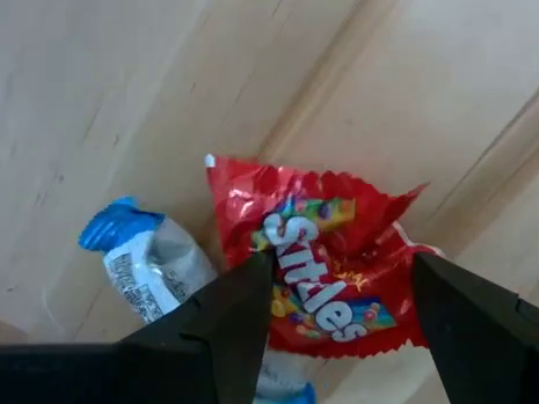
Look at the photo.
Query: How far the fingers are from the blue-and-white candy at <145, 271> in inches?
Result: Around 2 inches, I'd say.
